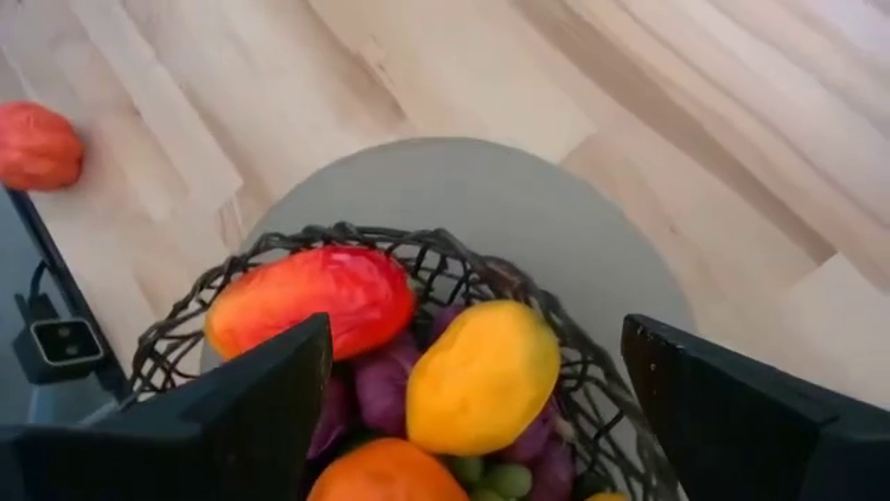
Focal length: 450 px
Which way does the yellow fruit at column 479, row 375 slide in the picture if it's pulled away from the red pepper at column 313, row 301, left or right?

Right

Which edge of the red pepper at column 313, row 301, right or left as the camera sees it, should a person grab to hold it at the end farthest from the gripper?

Left

